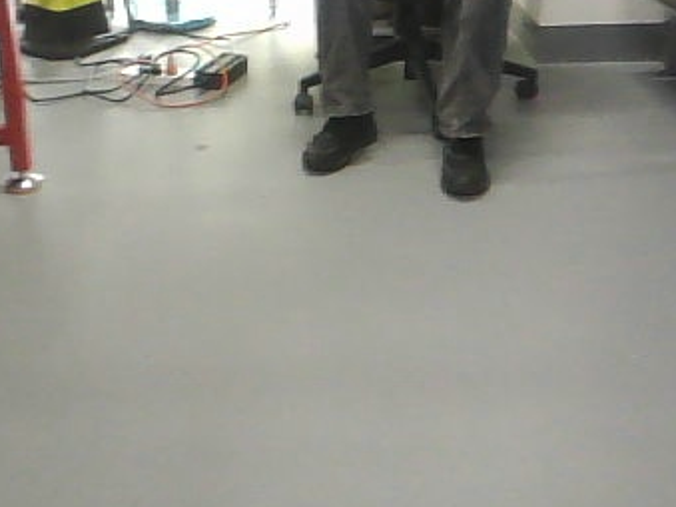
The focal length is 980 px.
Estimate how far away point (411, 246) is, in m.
1.956
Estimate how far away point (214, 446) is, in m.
1.421
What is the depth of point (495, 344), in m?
1.631
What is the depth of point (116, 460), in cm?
139.5
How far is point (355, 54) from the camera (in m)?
2.236
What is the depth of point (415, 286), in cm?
179.7
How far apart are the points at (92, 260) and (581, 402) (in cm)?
93.9
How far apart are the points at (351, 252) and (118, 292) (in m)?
0.461
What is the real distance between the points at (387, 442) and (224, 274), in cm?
57.6
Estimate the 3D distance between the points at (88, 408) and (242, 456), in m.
0.260
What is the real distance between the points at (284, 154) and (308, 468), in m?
1.111
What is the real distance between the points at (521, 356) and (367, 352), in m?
0.251
